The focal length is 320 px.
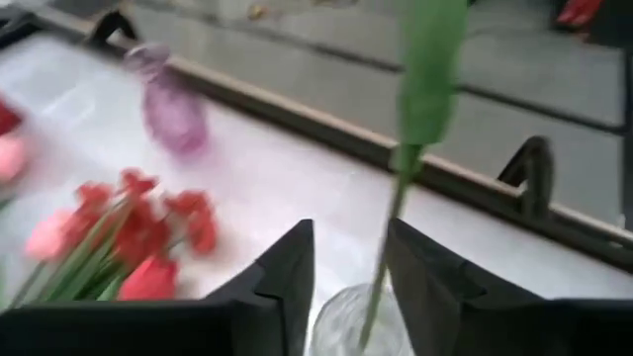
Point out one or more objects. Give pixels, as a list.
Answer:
- clear vase (358, 321)

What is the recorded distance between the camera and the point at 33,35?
0.507 metres

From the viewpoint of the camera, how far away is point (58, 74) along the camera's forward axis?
44.7 cm

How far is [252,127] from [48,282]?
9.35 inches

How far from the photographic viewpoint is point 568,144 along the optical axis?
4.718 feet

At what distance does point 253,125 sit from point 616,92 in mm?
2068

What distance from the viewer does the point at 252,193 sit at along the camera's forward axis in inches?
12.74

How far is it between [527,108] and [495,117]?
0.622ft

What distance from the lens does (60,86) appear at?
17.01 inches

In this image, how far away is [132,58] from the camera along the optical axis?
0.272m

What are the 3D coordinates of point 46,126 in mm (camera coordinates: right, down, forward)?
(-337, -66, 388)

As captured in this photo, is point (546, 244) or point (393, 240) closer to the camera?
point (393, 240)

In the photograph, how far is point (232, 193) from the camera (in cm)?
32.4

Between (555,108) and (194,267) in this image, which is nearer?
(194,267)

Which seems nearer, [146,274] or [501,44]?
[146,274]

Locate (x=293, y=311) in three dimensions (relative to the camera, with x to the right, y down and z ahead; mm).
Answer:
(-6, 28, 67)

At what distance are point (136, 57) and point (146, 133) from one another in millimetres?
125

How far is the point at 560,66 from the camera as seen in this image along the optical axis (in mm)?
1763
